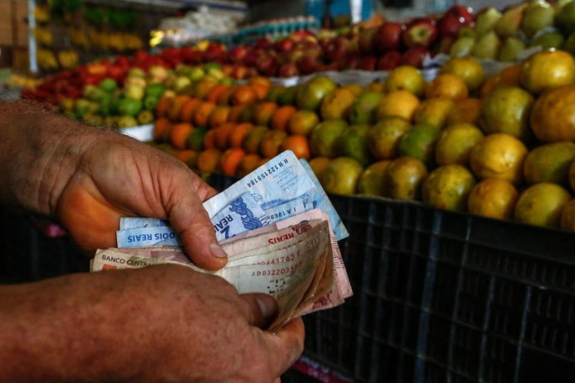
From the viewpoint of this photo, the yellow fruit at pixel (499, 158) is 0.972 m away.
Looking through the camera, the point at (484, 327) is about 0.830 m away.
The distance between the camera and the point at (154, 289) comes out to 0.585 m.
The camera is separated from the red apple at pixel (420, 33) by 1.504 m.
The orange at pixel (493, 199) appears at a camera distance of 0.941 m.
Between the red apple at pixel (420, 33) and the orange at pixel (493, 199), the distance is 0.670 m.
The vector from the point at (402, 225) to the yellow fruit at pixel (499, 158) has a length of 0.187 m.
